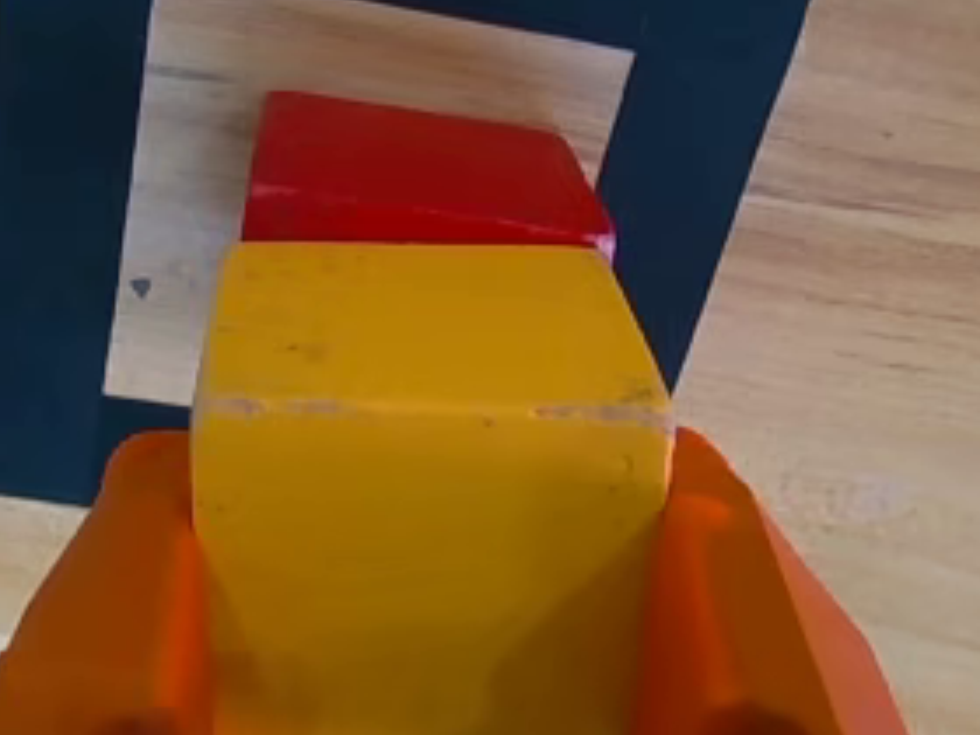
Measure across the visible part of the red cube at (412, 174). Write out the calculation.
True size ≈ 4.0 cm
Edges: (253, 165), (588, 184)
Size in the image = √((588 − 253)² + (184 − 165)²) = 336 px
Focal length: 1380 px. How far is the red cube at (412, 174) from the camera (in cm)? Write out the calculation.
Distance from the camera = focal length × true size / size in the image = 1380 × 4.0 / 336 = 16.4 cm
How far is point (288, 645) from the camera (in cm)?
12.9
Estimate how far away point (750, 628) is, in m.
0.110
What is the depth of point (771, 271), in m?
0.192
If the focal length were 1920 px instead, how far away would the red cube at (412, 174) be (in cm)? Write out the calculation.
Distance from the camera = focal length × true size / size in the image = 1920 × 4.0 / 336 = 22.9 cm
